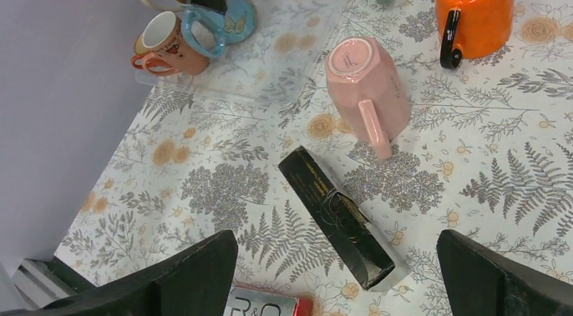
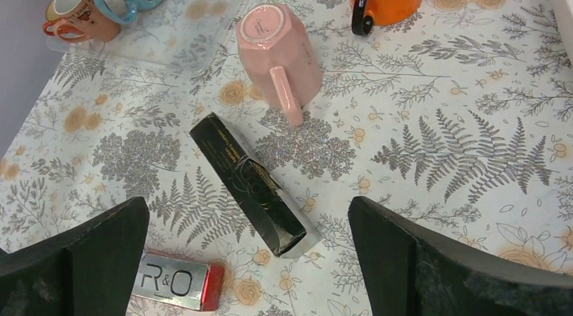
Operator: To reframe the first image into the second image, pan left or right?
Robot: right
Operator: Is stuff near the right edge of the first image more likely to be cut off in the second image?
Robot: no
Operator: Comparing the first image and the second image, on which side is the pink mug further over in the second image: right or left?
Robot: left
